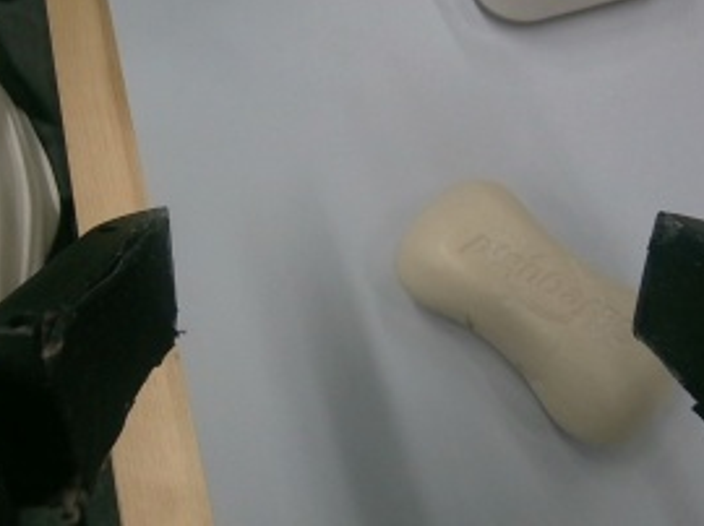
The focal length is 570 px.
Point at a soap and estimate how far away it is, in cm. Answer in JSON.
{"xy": [533, 303], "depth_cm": 17.0}
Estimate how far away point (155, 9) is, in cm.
26.2
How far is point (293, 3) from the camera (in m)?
0.262
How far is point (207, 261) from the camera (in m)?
0.209
